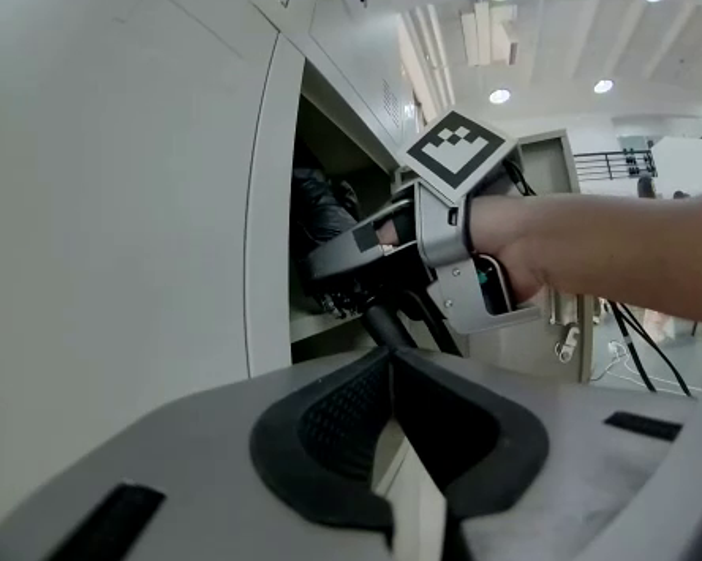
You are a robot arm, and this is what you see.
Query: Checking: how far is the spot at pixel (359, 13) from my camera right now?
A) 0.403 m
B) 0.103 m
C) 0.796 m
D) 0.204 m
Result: D) 0.204 m
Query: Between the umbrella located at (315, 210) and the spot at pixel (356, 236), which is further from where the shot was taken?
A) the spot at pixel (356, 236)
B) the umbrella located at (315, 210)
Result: B) the umbrella located at (315, 210)
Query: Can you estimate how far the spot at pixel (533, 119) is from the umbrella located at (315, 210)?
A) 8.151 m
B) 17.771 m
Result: A) 8.151 m
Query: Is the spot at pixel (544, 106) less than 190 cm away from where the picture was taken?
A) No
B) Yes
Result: A) No
